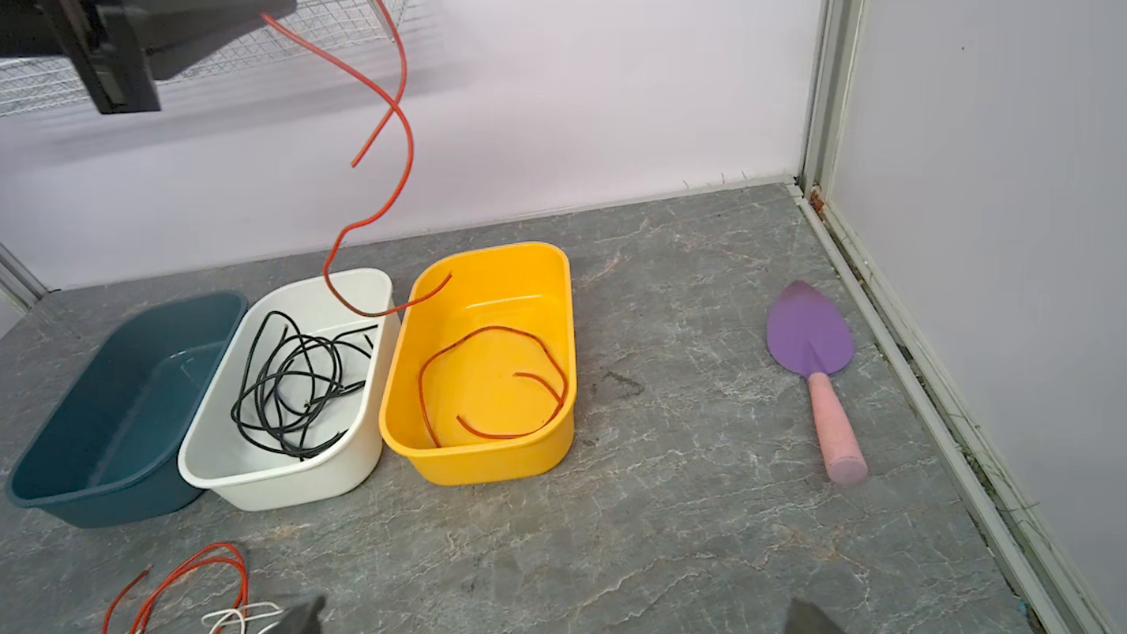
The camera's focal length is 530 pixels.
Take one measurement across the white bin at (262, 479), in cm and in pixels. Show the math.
Physical size ≈ 23.3 cm
Edge pixels: (250, 510), (349, 311)
Apparent size = √((349 − 250)² + (510 − 311)²) = 222 px
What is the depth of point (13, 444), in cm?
59.5
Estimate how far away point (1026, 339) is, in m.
0.389
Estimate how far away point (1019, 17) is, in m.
0.360
